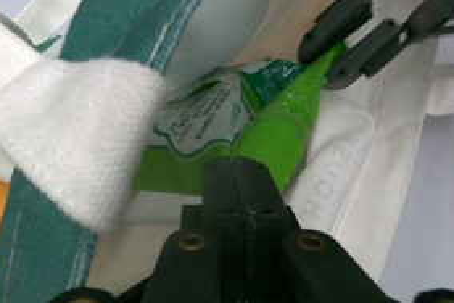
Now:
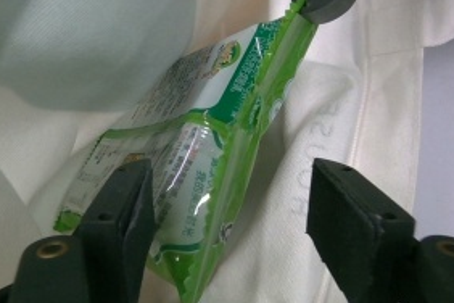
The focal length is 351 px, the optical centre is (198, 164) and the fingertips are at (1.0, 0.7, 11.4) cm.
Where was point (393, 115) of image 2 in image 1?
[391, 160]
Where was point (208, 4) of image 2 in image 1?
[261, 32]
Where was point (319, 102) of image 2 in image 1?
[343, 131]
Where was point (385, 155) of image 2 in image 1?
[379, 190]
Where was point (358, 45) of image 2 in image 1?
[373, 98]
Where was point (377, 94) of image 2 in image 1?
[381, 141]
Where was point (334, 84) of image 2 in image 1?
[357, 121]
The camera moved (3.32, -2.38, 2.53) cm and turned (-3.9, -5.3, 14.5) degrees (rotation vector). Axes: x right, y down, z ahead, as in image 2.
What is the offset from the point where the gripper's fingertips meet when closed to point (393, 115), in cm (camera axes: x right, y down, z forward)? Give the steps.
Same point in image 1: (391, 160)
Lens distortion: small
Without the rotation = (391, 160) rotated by (3.9, 5.3, -14.5) degrees = (426, 80)
Shift in y = 80 − 115 = -35 px
Pixels from centre = 80 − 164 = -84 px
Depth = (focal length × move down − pixels from centre × move ahead) ÷ shift = (351 × (-2.38) − (-84) × 2.53) ÷ (-35) = (-835.38 − (-212.52)) ÷ (-35) = -622.86 ÷ (-35) = 17.8 cm
Right of the camera = (x − centre x) × depth ÷ focal length = (393 − 198) × 17.8 ÷ 351 = 9.9 cm
Down from the camera = (y − centre y) × depth ÷ focal length = (115 − 164) × 17.8 ÷ 351 = -2.5 cm
Offset = (right, down, depth) − fingertips = (9.9, -2.5, 17.8) − (1.0, 0.7, 11.4) = (8.9, -3.2, 6.4) cm
Would closing now pinch that exact spot? no
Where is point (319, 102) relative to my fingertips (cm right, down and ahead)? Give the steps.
Same point in image 1: (343, 131)
Lens distortion: small
Without the rotation = (343, 131) rotated by (3.9, 5.3, -14.5) degrees = (367, 63)
Shift in x = 367 − 319 = 48 px
Pixels from centre = 367 − 198 = 169 px
Depth = (focal length × move right − pixels from centre × move ahead) ÷ shift = (351 × 3.32 − 169 × 2.53) ÷ 48 = (1165.32 − 427.57) ÷ 48 = 737.75 ÷ 48 = 15.4 cm
Right of the camera = (x − centre x) × depth ÷ focal length = (319 − 198) × 15.4 ÷ 351 = 5.3 cm
Down from the camera = (y − centre y) × depth ÷ focal length = (102 − 164) × 15.4 ÷ 351 = -2.7 cm
Offset = (right, down, depth) − fingertips = (5.3, -2.7, 15.4) − (1.0, 0.7, 11.4) = (4.3, -3.4, 4.0) cm
Would closing now pinch that exact spot? no
